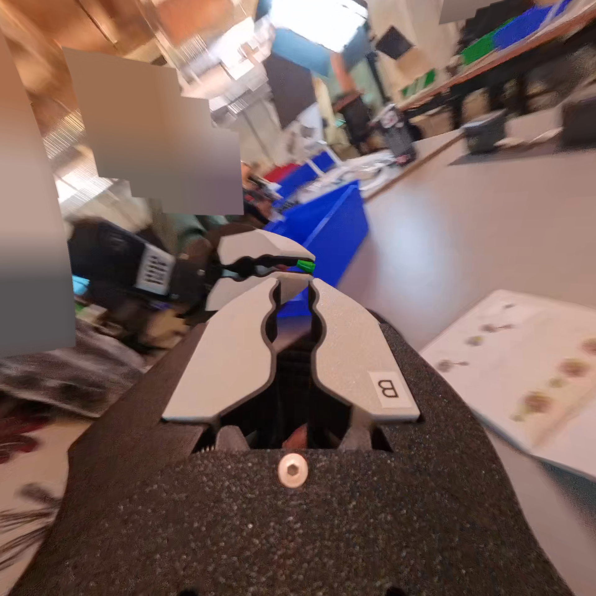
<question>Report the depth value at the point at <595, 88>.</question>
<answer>333 millimetres</answer>
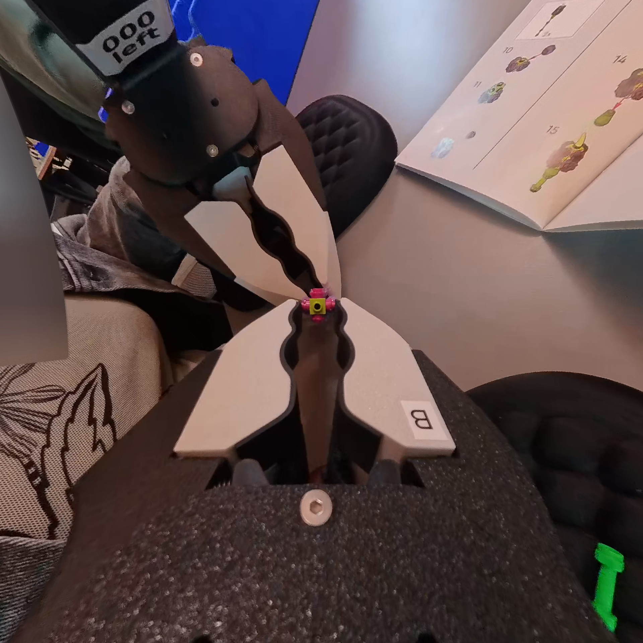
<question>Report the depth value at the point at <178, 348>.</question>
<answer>251 millimetres</answer>
